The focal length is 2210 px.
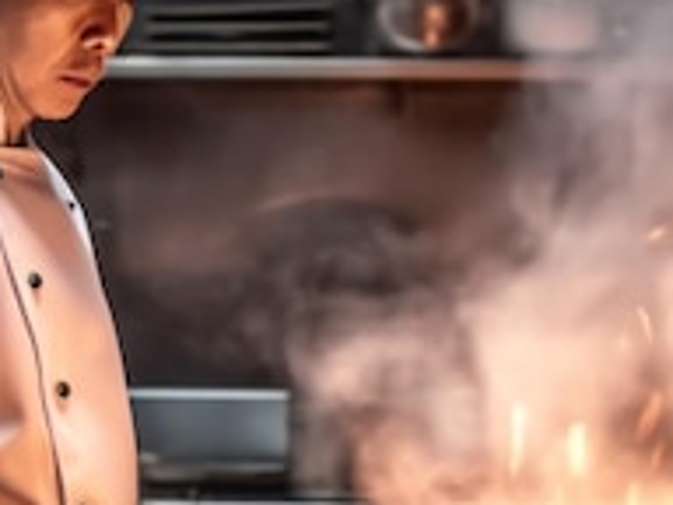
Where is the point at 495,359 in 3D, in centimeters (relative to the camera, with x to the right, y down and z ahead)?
(36, 24, 503)

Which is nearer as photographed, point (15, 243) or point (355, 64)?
point (15, 243)

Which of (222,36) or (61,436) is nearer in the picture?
(61,436)

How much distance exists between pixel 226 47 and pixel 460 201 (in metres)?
0.77

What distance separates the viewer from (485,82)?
5020 millimetres

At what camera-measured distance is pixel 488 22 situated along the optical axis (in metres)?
4.64

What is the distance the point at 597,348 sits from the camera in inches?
191

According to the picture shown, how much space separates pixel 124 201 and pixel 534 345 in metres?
1.00

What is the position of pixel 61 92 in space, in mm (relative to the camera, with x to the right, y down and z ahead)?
(-301, -175, 2408)

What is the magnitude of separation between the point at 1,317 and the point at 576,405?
2719 mm

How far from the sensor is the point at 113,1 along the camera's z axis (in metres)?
2.38

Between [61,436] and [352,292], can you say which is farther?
[352,292]

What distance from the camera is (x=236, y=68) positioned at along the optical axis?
454 centimetres

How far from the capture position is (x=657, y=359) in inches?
183

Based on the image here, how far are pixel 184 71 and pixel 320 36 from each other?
0.98 feet

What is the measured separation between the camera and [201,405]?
4.90 metres

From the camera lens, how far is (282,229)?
5088mm

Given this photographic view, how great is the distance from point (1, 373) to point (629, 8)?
3021mm

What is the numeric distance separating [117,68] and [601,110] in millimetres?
1179

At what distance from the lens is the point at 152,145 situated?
5098 mm

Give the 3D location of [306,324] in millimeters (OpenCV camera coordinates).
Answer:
(-69, 164, 5067)
